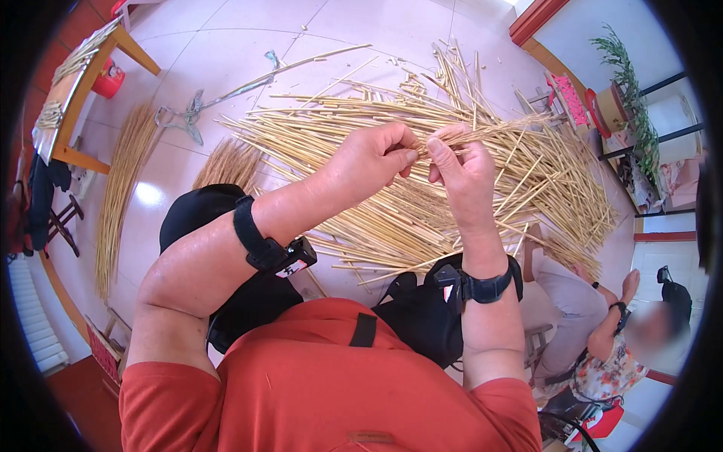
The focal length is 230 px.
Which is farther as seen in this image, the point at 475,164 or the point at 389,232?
the point at 389,232

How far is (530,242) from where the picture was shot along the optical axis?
2.398 feet

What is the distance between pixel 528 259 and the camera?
726 mm

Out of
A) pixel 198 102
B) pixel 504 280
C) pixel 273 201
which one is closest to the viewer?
pixel 273 201

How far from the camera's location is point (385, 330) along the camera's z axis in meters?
0.36

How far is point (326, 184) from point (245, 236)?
0.09m

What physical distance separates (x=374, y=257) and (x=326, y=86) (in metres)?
0.57

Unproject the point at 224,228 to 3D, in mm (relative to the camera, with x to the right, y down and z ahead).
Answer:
(-130, 3, 193)

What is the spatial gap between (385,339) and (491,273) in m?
0.18

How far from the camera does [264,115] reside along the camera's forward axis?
628mm

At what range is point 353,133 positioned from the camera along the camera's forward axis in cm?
21.4

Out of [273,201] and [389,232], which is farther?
[389,232]

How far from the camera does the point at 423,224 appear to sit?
67.7 centimetres

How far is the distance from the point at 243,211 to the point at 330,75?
2.266 feet

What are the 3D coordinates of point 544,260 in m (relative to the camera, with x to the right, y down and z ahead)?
(0.590, 0.118, 0.571)

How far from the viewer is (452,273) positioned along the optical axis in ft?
0.90

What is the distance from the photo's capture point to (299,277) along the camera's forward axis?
64.6 cm

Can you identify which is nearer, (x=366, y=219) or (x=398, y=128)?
(x=398, y=128)

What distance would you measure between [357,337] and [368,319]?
58 mm

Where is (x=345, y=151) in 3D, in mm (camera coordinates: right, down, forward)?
(-15, -68, 206)

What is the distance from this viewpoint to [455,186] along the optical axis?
0.21m

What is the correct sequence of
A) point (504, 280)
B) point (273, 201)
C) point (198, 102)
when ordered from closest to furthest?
point (273, 201) < point (504, 280) < point (198, 102)

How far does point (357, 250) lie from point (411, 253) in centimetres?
16.2
